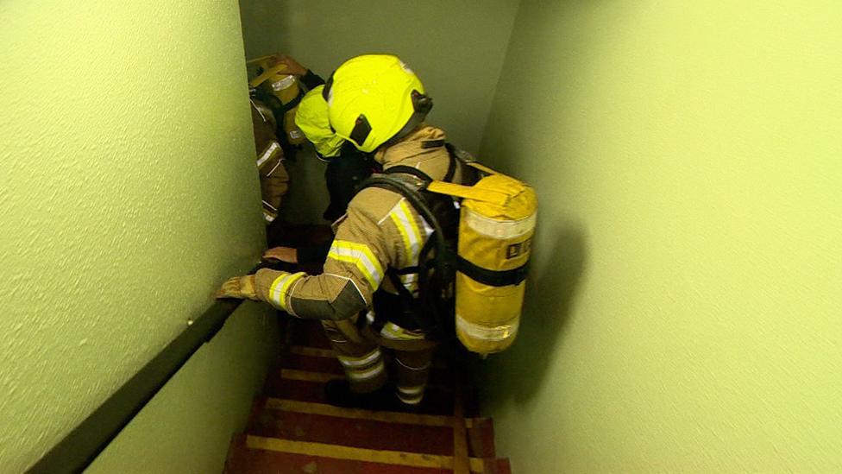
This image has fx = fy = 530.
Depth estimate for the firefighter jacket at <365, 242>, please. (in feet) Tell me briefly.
Roughly 5.0 feet from the viewpoint.
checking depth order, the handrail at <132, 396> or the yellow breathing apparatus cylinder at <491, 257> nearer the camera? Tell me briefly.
The handrail, it seems.
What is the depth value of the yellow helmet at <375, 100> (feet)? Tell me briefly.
5.4 feet, roughly.
